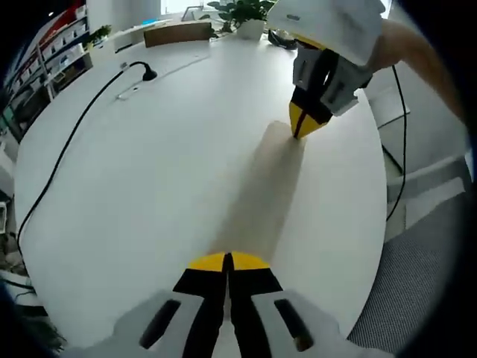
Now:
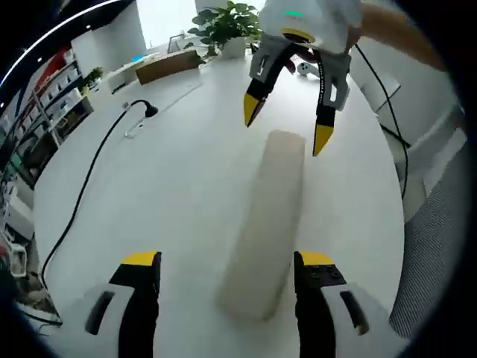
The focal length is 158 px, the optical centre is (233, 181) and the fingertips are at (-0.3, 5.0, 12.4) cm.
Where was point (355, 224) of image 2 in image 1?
[336, 238]
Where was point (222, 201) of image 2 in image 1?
[205, 188]
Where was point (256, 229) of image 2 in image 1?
[236, 224]
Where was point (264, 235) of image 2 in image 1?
[244, 232]
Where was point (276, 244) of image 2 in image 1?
[258, 245]
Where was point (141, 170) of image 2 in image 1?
[125, 137]
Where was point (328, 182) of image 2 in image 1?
[318, 189]
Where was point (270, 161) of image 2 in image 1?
[264, 154]
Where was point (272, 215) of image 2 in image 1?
[256, 213]
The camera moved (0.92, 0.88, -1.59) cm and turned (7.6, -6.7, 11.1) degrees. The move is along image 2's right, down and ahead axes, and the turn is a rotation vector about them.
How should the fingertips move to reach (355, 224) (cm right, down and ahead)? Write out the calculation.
Match in image 1: (336, 238)
Lens distortion: too large to triangulate
Depth: about 16.0 cm
Right of the camera: about 16.6 cm
Down from the camera: about 5.8 cm
From the fingertips = (right, down, depth) - fingertips = (16.6, 5.8, 16.0) - (-0.3, 5.0, 12.4) = (16.9, 0.8, 3.6) cm
Is that point where the fingertips would close? no
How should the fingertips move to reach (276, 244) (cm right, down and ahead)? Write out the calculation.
Match in image 1: (258, 245)
Lens distortion: too large to triangulate
Depth: about 15.9 cm
Right of the camera: about 4.8 cm
Down from the camera: about 7.0 cm
From the fingertips = (right, down, depth) - fingertips = (4.8, 7.0, 15.9) - (-0.3, 5.0, 12.4) = (5.1, 2.0, 3.5) cm
Is that point where the fingertips would close? no
